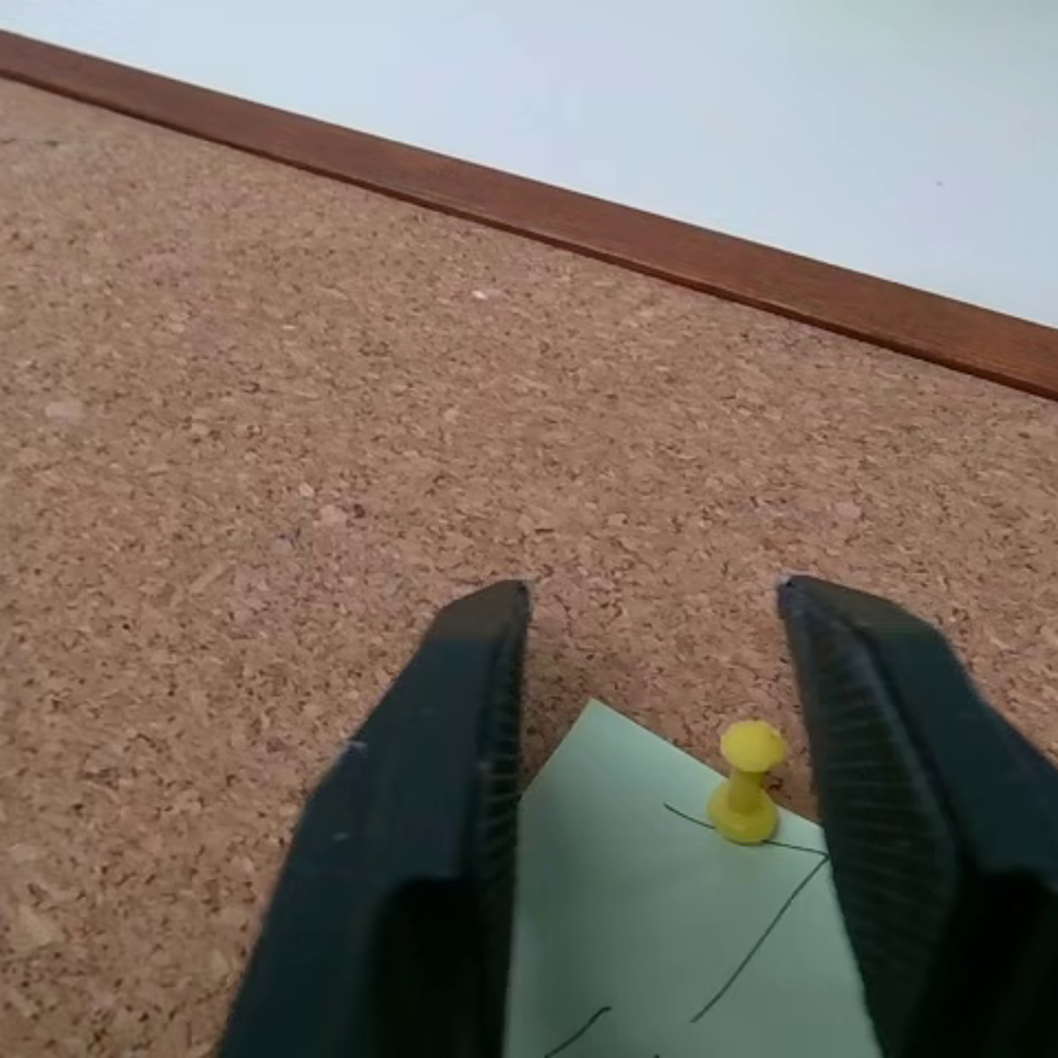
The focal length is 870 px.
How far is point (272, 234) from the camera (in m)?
0.176
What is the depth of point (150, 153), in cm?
19.8
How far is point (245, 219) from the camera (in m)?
0.180
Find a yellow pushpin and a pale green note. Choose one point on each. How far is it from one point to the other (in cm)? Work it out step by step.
Yellow pushpin: at (748, 776), depth ≈ 9.2 cm
Pale green note: at (633, 929), depth ≈ 9.0 cm
Gap across the image ≈ 2.0 cm
Depth gap = 9.2 - 9.0 = 0.2 cm
Total distance = √(gap across the image² + depth gap²) = √(2.0² + 0.2²) = 2.0 cm
